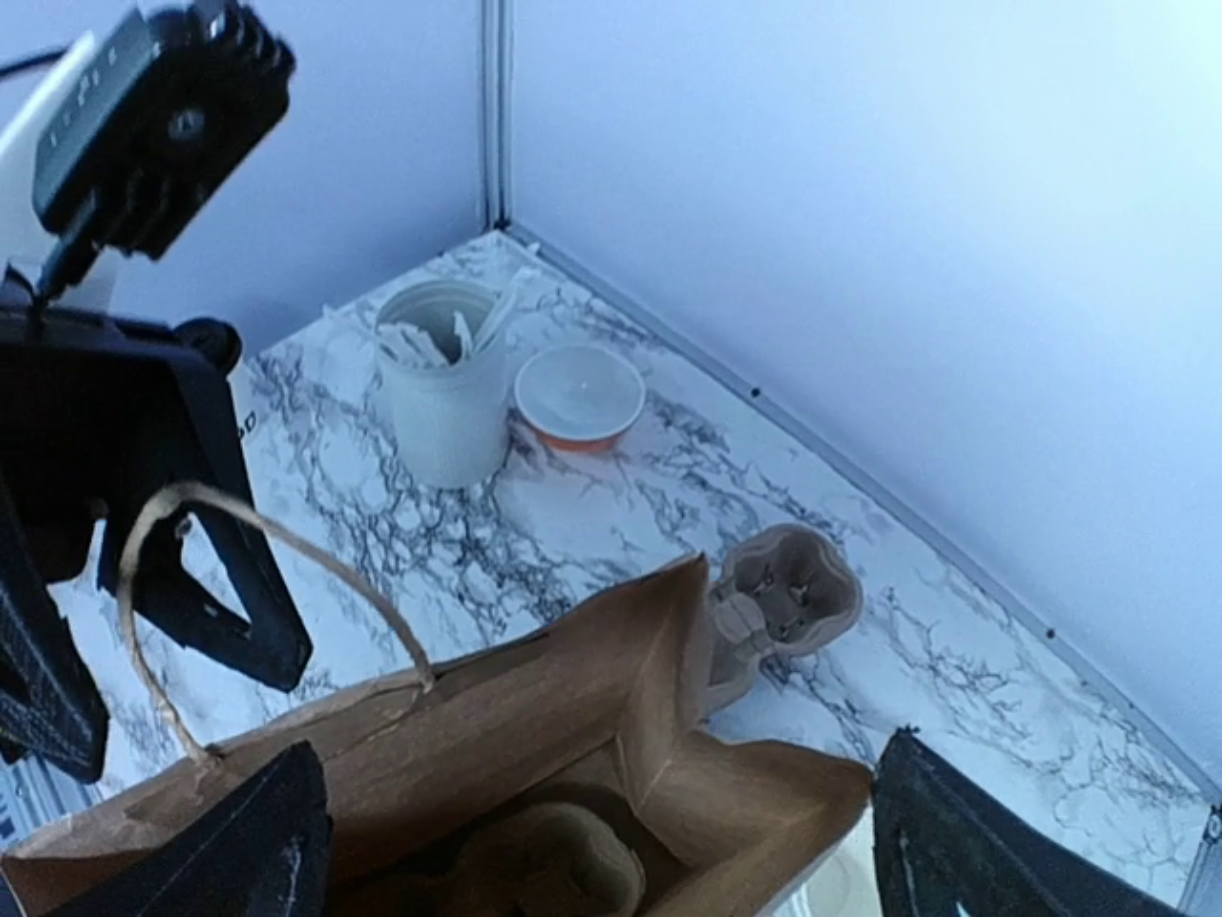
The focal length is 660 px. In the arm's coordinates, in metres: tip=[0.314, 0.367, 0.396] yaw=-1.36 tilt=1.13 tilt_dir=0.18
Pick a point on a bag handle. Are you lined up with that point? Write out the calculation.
Bag handle: at (172, 497)
Spot straight below the gripper: (558, 874)
Offset right in the picture: about -0.098 m
Offset up in the picture: about 0.057 m
Picture right, in the arm's axes = (cos(yaw), sin(yaw)) = (cos(-1.36), sin(-1.36)) = (0.209, -0.978)
Picture up, in the arm's axes = (-sin(yaw), cos(yaw)) = (0.978, 0.209)
Move = offset right * picture right + offset up * picture up = -0.098 * (0.209, -0.978) + 0.057 * (0.978, 0.209) = (0.035, 0.108) m
Target = tip + move = (0.314, 0.367) + (0.035, 0.108) = (0.349, 0.475) m
Length of the move = sqrt(0.035^2 + 0.108^2) = 0.114 m
Lined up (within 0.02 m)? 0.114 >= 0.02, so no
